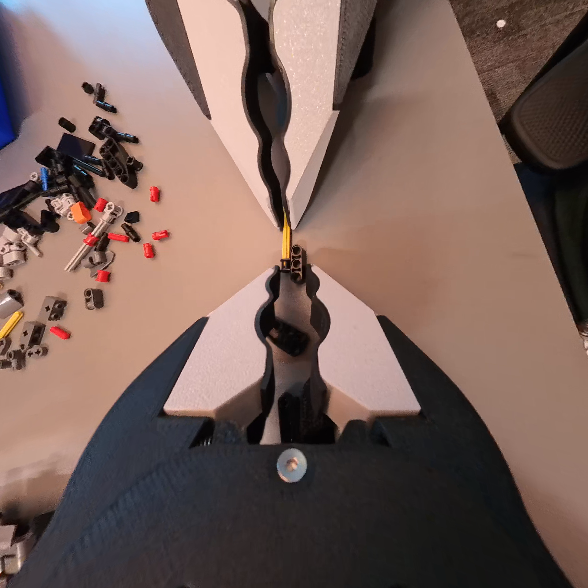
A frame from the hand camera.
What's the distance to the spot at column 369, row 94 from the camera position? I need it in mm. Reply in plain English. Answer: The distance from the camera to the spot at column 369, row 94 is 155 millimetres.
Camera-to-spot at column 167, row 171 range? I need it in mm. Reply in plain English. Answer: In this image, the depth of the spot at column 167, row 171 is roughly 181 millimetres.
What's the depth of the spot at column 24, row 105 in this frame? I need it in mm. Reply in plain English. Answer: Seen from the camera, the spot at column 24, row 105 lies at a depth of 215 millimetres.
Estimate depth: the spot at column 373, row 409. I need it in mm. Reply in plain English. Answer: By my estimate, the spot at column 373, row 409 is 63 millimetres from the camera.
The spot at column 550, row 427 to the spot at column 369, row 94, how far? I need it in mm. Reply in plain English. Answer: The distance from the spot at column 550, row 427 to the spot at column 369, row 94 is 211 millimetres.
